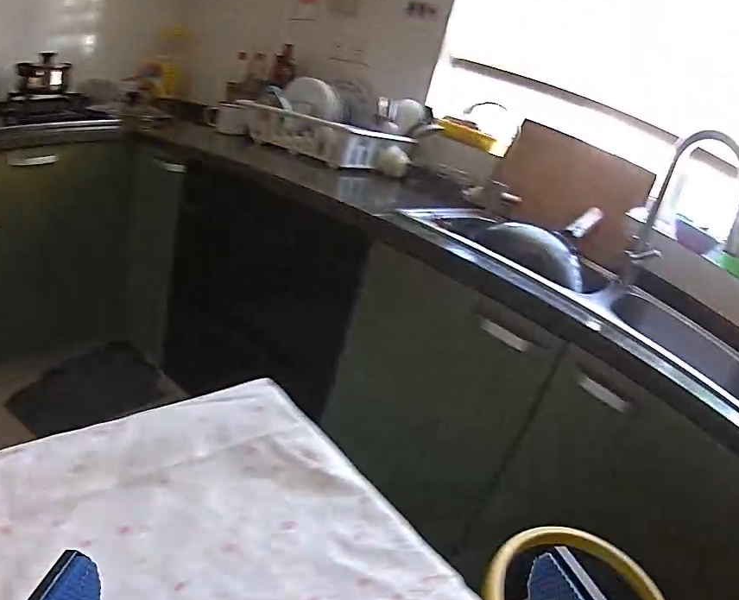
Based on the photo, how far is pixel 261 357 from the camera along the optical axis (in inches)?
49.19

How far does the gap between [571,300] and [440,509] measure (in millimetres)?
483

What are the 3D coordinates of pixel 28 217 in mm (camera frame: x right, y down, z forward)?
(-916, -275, 1244)

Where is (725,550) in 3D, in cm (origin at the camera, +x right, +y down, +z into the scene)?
(58.8, 35.3, 64.1)

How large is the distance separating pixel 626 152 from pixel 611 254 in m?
0.315

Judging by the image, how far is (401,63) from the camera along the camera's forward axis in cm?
150.6

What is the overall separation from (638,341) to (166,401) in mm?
1302

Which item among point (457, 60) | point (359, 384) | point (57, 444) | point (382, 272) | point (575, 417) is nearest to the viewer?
point (57, 444)

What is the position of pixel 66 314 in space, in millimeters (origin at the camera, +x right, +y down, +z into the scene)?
(-927, 10, 1455)

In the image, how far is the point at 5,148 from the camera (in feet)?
3.670

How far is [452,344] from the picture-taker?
0.924 metres

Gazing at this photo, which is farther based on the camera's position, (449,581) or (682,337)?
(682,337)

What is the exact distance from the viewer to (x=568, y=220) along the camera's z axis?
122.6 cm

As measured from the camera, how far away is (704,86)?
1076 mm

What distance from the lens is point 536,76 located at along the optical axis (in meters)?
1.349

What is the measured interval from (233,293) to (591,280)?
0.828 metres

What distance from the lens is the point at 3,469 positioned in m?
0.296

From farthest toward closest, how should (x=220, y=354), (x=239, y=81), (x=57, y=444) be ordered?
(x=239, y=81) → (x=220, y=354) → (x=57, y=444)

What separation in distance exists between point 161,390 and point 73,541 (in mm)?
1338

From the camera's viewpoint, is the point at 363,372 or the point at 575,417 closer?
the point at 575,417

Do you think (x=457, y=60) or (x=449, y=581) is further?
(x=457, y=60)

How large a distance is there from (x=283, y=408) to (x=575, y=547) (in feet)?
1.177

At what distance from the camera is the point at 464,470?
0.942m
